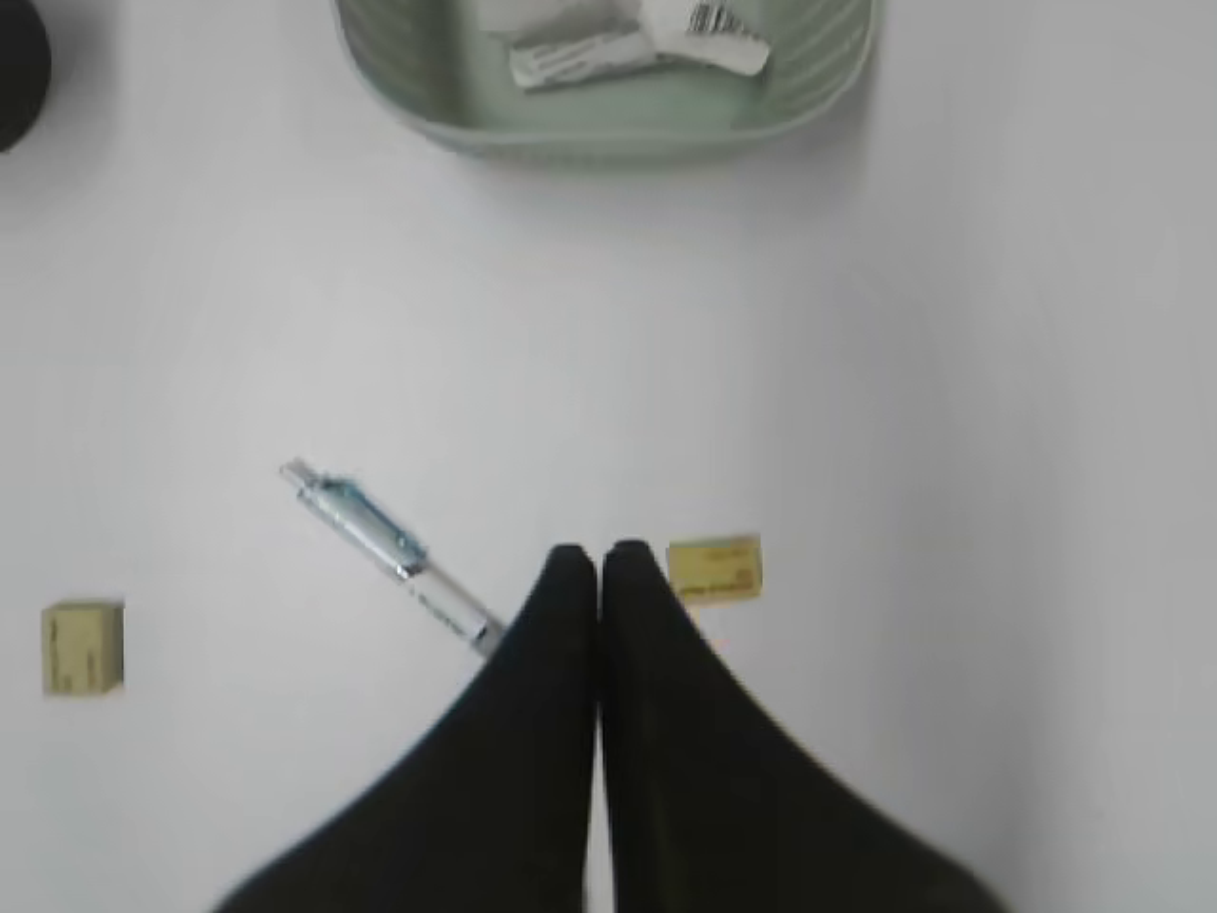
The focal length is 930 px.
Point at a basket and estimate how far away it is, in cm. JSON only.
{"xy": [609, 135], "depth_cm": 26.2}
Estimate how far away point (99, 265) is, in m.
0.328
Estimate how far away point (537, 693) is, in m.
0.083
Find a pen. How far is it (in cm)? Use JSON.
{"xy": [390, 552], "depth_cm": 33.3}
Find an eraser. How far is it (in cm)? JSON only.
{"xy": [715, 567], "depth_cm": 33.7}
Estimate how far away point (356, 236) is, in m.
0.332
